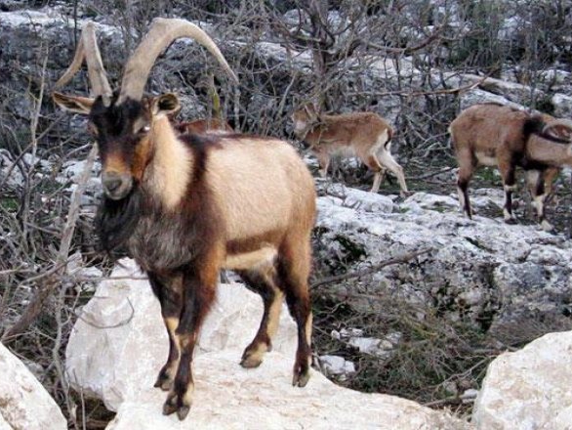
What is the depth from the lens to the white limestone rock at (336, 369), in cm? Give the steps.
Edge pixels: (317, 358), (355, 372)
Real size across the view ~ 28.0 cm
Size in the image = sqrt((355 - 317)**2 + (372 - 358)**2) = 40 px
Focal length ~ 980 px
Depth = focal length * real size / size in the image = 980 * 28.0 / 40 = 686.0 cm
